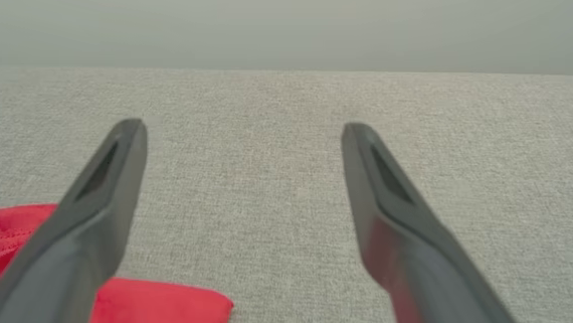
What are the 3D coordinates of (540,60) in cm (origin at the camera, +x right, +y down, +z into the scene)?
(32.4, -13.1, 66.4)

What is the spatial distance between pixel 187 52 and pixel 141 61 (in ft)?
0.254

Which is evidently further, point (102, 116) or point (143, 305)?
point (102, 116)

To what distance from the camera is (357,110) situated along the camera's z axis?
403 millimetres

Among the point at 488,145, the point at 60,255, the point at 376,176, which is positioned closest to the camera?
the point at 60,255

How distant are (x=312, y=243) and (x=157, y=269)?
8.4cm

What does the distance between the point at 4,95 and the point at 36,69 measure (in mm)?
64

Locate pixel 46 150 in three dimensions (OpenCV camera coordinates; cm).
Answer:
(-17.4, -0.7, 34.3)

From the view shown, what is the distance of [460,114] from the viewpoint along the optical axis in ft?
1.320

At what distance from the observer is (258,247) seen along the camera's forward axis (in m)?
0.279

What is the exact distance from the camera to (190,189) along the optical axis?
0.313 metres

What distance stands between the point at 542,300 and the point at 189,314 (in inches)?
6.62

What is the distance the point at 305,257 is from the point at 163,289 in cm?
7.7

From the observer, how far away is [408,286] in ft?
0.258

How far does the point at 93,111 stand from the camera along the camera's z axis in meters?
0.389

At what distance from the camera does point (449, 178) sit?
332 mm

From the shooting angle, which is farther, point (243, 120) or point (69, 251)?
point (243, 120)

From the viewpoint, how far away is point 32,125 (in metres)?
0.371

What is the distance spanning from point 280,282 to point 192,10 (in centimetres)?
49.7

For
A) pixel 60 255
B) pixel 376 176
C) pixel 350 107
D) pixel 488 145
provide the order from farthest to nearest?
pixel 350 107
pixel 488 145
pixel 376 176
pixel 60 255

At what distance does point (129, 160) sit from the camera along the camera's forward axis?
9.2 cm

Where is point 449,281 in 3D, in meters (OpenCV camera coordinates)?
(0.022, 0.016, 0.075)

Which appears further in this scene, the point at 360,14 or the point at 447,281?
the point at 360,14
